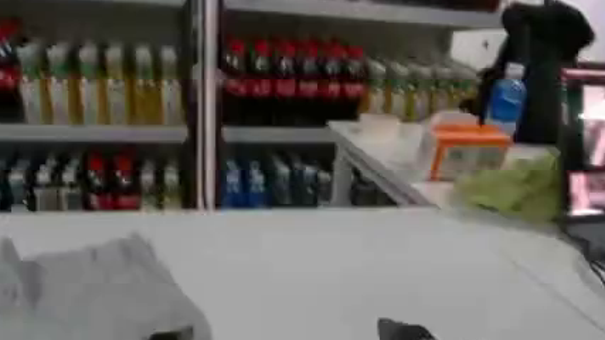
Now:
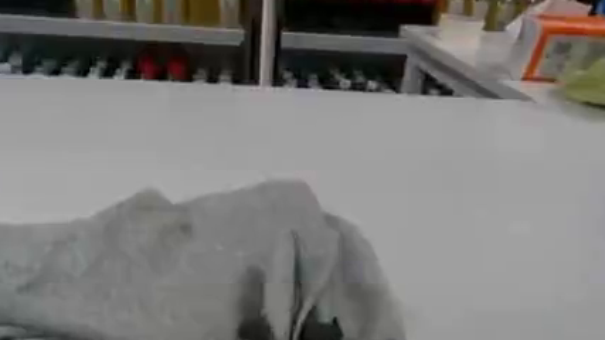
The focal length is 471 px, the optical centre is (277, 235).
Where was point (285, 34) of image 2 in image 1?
[226, 130]
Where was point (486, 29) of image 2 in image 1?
[404, 121]
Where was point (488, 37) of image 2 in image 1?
[405, 130]
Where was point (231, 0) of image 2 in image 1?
[174, 103]
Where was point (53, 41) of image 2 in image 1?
[2, 144]
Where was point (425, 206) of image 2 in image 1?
[326, 336]
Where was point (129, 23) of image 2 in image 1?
[77, 127]
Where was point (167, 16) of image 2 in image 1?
[114, 117]
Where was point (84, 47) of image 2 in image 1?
[33, 147]
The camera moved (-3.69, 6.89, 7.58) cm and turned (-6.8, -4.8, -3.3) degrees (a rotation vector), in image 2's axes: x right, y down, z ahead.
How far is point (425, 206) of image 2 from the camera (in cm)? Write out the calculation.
Match in image 1: (326, 336)
Lens distortion: small
Without the rotation = (326, 336) rotated by (6.8, 4.8, 3.3) degrees = (361, 283)
Parallax in y = 283 − 206 = 77 px
Pixels from centre = 283 − 235 = 48 px
Depth = (focal length × move down − pixels from centre × move ahead) ÷ parallax = (471 × 6.89 − 48 × 7.58) ÷ 77 = (3245.19 − 363.84) ÷ 77 = 2881.35 ÷ 77 = 37.4 cm
